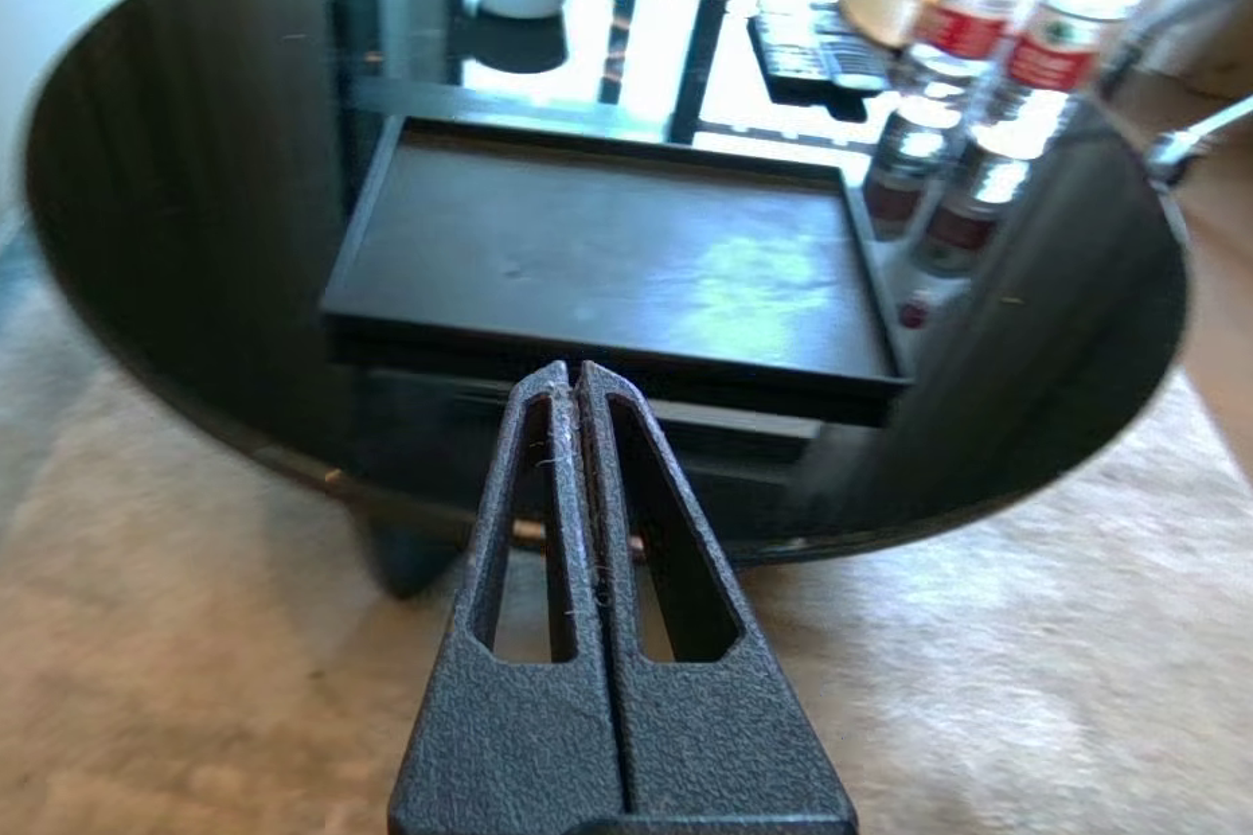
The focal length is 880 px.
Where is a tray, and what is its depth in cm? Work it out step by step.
Pixel: (662, 261)
Edge pixels: (346, 235), (878, 297)
Apparent size = √((878 − 346)² + (297 − 235)²) = 536 px
True size ≈ 35.7 cm
Distance from the camera = focal length × true size ÷ apparent size = 880 × 35.7 ÷ 536 = 58.6 cm
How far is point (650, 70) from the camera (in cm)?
80.2
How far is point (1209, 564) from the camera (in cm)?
101.4
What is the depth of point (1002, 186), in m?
0.70
